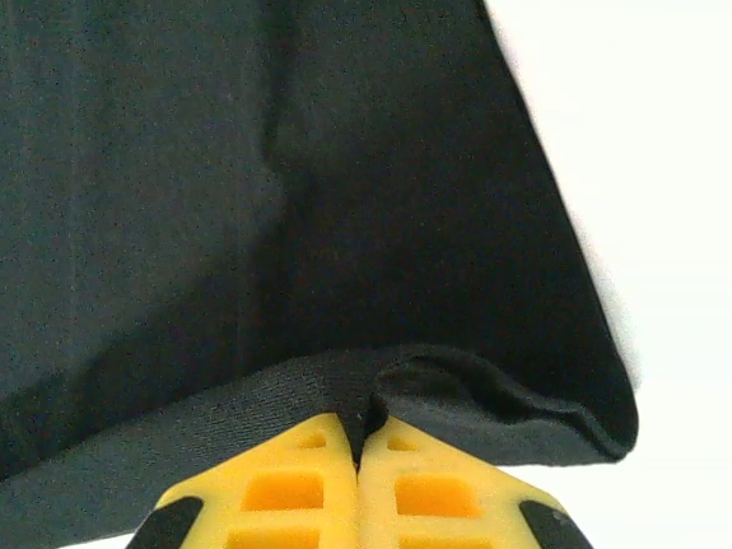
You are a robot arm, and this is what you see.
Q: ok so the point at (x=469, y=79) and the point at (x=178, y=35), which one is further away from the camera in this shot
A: The point at (x=178, y=35).
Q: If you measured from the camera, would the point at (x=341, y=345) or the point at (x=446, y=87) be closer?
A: The point at (x=446, y=87).
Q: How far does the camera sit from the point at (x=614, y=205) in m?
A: 0.144 m.
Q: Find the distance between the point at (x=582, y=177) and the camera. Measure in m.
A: 0.146 m.
